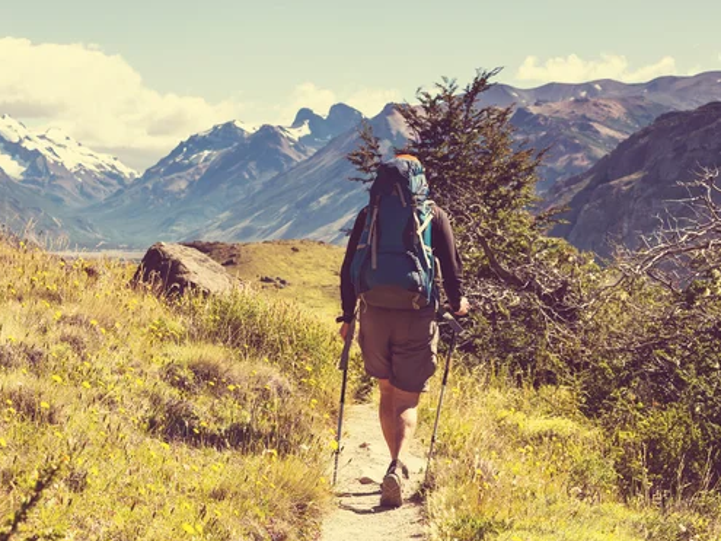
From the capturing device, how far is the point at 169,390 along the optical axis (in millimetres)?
6037

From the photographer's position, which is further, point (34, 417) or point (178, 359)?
point (178, 359)

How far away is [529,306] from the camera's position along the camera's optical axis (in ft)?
34.7

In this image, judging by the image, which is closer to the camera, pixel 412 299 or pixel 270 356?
pixel 412 299

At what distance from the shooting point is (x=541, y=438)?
23.3 feet

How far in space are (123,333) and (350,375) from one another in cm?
297

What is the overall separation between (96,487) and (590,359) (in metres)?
7.11

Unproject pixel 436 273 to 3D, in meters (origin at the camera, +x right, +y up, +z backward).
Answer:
(0.61, -0.02, -5.24)

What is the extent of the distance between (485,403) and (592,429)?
126 cm

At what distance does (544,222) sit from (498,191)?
3.07m

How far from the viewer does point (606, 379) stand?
8.59 metres

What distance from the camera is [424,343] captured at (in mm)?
5159

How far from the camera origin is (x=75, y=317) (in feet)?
22.9

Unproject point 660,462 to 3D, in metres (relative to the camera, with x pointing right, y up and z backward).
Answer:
(3.00, -1.92, -6.50)

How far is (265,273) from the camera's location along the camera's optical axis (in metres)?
53.1

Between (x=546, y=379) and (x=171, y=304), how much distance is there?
5.71 meters

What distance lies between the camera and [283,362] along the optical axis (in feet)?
26.3

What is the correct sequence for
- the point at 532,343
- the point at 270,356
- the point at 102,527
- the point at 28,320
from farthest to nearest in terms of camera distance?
the point at 532,343
the point at 270,356
the point at 28,320
the point at 102,527

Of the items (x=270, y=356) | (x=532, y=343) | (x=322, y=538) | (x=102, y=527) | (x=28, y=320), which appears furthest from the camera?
(x=532, y=343)

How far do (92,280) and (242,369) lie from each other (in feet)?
12.0

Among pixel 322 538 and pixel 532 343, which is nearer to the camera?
pixel 322 538

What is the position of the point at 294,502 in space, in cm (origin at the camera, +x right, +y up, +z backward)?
(-48, -171, -477)

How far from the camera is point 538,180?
76.2 feet
